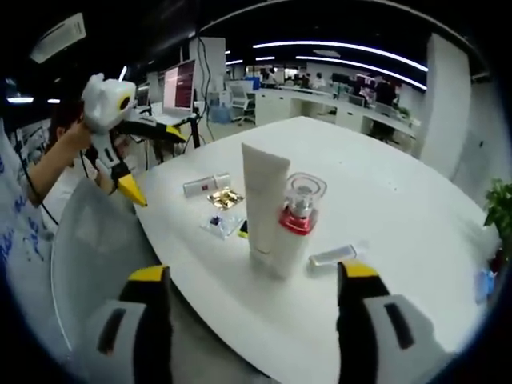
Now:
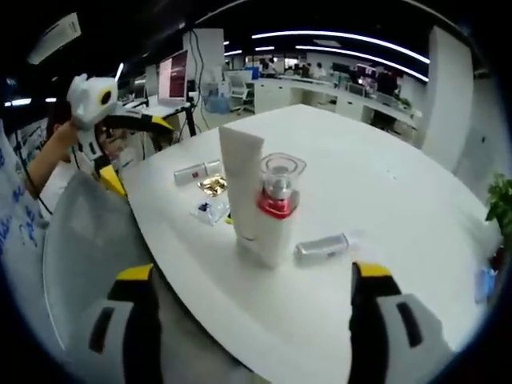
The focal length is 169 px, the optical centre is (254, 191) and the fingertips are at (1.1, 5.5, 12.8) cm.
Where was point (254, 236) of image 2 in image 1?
[270, 250]
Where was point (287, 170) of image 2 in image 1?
[310, 190]
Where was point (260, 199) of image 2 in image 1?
[282, 216]
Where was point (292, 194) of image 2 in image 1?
[312, 212]
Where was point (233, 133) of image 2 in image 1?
[257, 153]
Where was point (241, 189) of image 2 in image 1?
[262, 206]
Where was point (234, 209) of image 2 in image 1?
[252, 224]
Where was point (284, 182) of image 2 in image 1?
[307, 201]
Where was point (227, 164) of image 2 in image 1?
[249, 182]
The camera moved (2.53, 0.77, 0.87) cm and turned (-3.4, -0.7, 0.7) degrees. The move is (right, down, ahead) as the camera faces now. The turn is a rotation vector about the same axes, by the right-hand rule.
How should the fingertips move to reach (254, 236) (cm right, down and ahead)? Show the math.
Match in image 1: (270, 250)
Lens distortion: small
With the camera's turn undone = (270, 250) rotated by (3.4, 0.7, -0.7) degrees = (272, 239)
Parallax in x = 272 - 254 = 18 px
Pixels from centre = 272 - 254 = 18 px
Depth = (focal length · move right - pixels from centre · move ahead) / parallax = (169 · 2.53 - 18 · 0.87) / 18 = (427.57 - 15.66) / 18 = 411.91 / 18 = 22.9 cm
Right of the camera ≈ 0.1 cm
Down from the camera ≈ 6.3 cm
From the fingertips = (right, down, depth) - fingertips = (0.1, 6.3, 22.9) - (1.1, 5.5, 12.8) = (-1.0, 0.8, 10.1) cm
Would the fingertips close on that exact spot? no
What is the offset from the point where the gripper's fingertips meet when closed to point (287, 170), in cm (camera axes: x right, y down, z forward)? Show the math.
Match in image 1: (310, 190)
Lens distortion: too large to triangulate
Depth ≈ 14.3 cm
Right of the camera = (x - centre x) · depth / focal length = (287 - 254) · 14.3 / 169 = 2.8 cm
Down from the camera = (y - centre y) · depth / focal length = (170 - 191) · 14.3 / 169 = -1.8 cm
From the fingertips = (right, down, depth) - fingertips = (2.8, -1.8, 14.3) - (1.1, 5.5, 12.8) = (1.7, -7.3, 1.5) cm
Would the fingertips close on that exact spot? no
